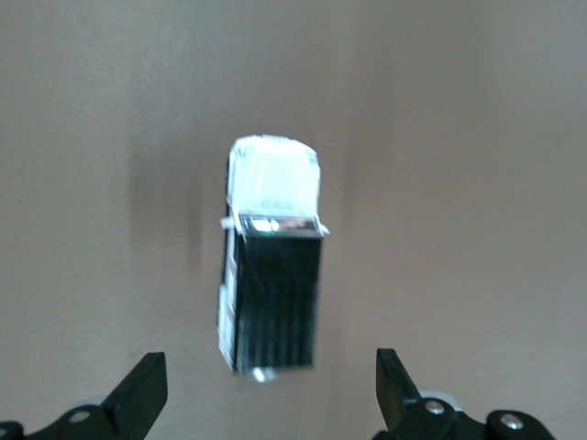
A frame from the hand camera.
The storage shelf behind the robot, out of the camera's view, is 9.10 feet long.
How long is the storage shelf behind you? 9.10 feet
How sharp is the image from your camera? Somewhat blurry
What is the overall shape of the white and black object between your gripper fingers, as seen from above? It is roughly a long rectangle with rounded corners at one end.
Would the white jeep toy located at (271,260) be more than 80 millimeters from the camera in this shot? (yes/no) Yes
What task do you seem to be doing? Reaching to pick up a toy vehicle
